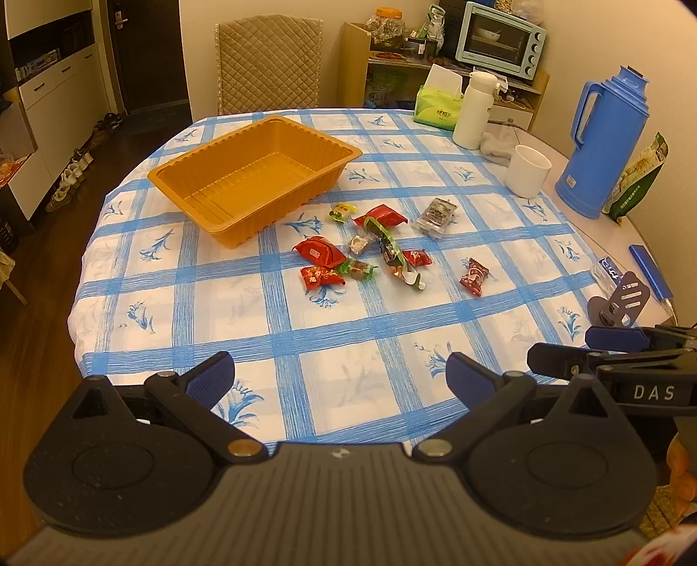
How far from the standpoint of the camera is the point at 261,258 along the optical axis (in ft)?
1.353

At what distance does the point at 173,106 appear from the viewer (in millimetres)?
2465

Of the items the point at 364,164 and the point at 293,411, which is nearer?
the point at 293,411

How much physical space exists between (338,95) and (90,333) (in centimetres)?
147.5

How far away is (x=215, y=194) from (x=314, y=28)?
1.000 m

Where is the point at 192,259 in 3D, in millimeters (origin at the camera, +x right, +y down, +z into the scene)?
(-197, -21, 403)

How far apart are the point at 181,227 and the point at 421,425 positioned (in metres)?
0.414

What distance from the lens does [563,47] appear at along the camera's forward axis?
90.6 centimetres

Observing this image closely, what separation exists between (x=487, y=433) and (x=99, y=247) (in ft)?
1.767

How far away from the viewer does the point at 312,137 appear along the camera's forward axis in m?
0.517

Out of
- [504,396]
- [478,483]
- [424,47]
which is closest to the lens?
[478,483]

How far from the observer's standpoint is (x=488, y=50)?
1065mm

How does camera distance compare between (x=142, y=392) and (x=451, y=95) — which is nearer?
(x=142, y=392)

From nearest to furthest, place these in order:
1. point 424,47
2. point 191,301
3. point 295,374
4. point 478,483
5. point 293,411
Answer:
point 478,483, point 293,411, point 295,374, point 191,301, point 424,47

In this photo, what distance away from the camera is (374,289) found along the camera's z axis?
0.394 m

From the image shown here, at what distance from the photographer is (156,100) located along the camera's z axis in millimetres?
2452

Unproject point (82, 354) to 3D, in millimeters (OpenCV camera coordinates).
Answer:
(-319, 97, 300)

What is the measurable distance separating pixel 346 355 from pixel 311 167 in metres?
0.347

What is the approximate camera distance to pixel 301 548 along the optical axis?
0.115ft

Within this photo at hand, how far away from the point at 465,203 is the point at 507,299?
7.91 inches

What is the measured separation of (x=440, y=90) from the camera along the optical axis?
68.2 centimetres

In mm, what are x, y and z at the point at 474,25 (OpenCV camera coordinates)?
(555, -1037, 966)

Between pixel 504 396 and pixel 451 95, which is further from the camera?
pixel 451 95
